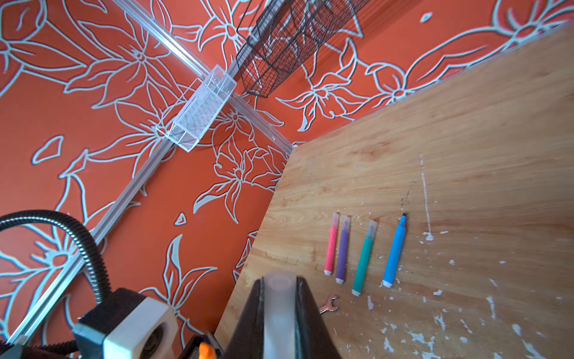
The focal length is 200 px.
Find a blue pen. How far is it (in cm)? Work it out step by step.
Location: (401, 229)
Endpoints: (386, 286), (406, 215)
Span in the image = √((406 - 386)² + (286 - 215)²) = 74 px
True span ≈ 12.1 cm
Distance = focal length · true span / span in the image = 200 · 12.1 / 74 = 32.7 cm
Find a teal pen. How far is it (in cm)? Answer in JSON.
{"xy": [365, 253], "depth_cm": 37.7}
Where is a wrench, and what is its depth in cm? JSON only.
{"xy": [327, 307], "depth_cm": 38.4}
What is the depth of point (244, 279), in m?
0.661
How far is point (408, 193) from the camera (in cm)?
38.8
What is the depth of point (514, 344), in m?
0.210
